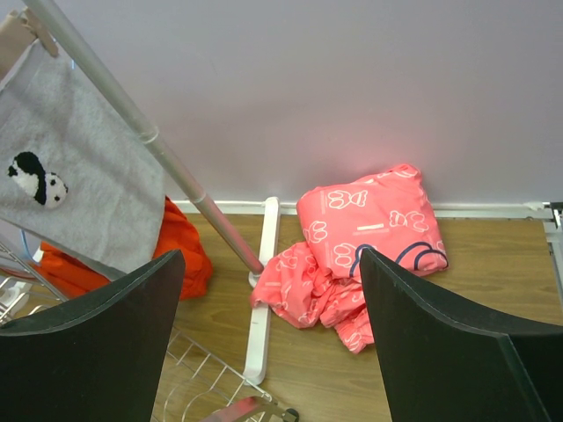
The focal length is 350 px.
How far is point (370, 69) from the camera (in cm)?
48.0
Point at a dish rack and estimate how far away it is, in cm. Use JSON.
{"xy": [200, 389], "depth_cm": 56.5}
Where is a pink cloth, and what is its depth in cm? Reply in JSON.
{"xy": [382, 211], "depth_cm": 57.1}
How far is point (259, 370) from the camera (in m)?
0.540
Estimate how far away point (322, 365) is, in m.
0.535
